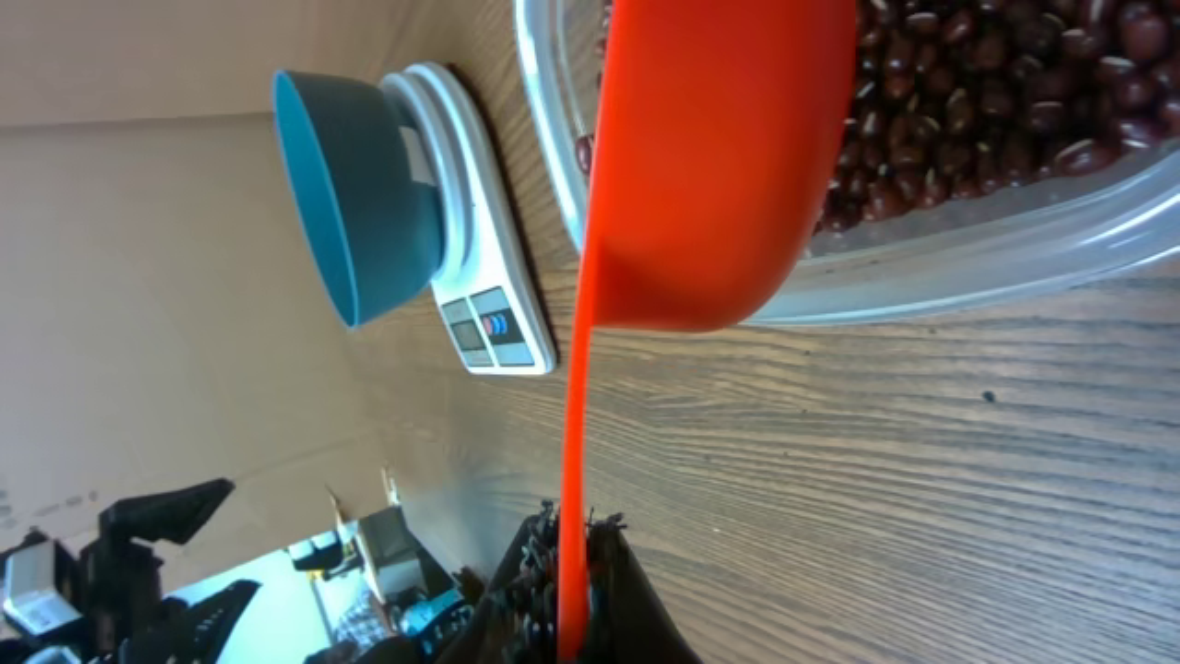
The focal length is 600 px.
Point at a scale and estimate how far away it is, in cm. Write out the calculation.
Location: (485, 296)
Opposite edges: (414, 65), (509, 373)
Apparent size = √((509 - 414)² + (373 - 65)²) = 322 px
True size ≈ 21.2 cm
Distance = focal length · true size / apparent size = 600 · 21.2 / 322 = 39.5 cm
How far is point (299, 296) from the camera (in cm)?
106.5
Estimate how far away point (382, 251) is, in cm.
34.6
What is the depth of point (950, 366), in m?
0.169
